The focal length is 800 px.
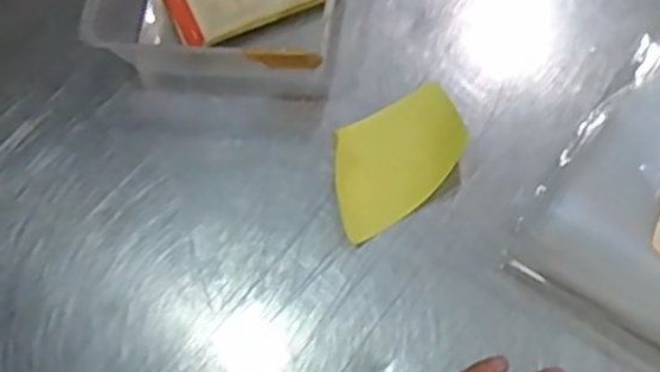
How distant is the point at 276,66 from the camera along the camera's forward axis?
638 millimetres

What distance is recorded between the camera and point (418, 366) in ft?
1.879

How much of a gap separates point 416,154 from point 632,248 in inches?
6.64

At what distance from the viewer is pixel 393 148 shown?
0.609 meters

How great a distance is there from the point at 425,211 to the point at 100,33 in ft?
0.950

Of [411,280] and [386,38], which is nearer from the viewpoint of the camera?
[411,280]

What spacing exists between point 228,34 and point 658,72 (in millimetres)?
344

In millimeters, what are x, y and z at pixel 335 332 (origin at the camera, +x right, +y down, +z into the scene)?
(6, 104, 591)

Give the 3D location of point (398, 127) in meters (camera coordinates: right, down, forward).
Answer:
(0.054, -0.046, 0.613)

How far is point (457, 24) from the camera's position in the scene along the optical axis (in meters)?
0.657

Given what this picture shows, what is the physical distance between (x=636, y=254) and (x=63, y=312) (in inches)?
16.19

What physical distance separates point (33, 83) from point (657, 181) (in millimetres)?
502

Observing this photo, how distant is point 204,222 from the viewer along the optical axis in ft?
2.062

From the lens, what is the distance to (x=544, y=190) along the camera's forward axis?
598 mm

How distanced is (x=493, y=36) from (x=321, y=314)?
0.263 meters

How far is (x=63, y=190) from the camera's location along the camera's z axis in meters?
0.653

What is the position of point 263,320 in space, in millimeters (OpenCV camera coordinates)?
(-46, 96, 600)

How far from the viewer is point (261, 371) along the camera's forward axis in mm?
588

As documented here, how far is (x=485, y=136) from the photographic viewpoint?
24.62 inches
